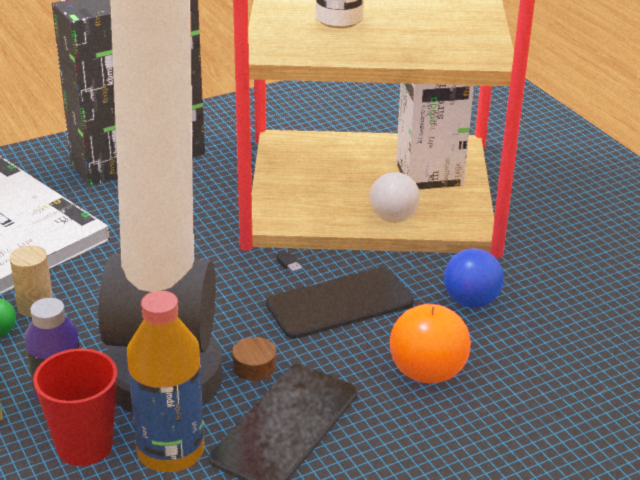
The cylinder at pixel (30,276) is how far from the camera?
1.23 metres

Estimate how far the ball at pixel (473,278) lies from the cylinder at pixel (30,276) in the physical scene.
0.45 metres

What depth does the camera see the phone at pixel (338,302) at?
1.28 metres

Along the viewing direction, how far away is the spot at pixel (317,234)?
1.37 metres

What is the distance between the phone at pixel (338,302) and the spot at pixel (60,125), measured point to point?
2.11 metres

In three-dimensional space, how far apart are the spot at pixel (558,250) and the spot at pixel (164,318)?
0.55 metres

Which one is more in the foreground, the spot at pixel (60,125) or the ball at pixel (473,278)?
The ball at pixel (473,278)

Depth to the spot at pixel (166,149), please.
1.03 metres

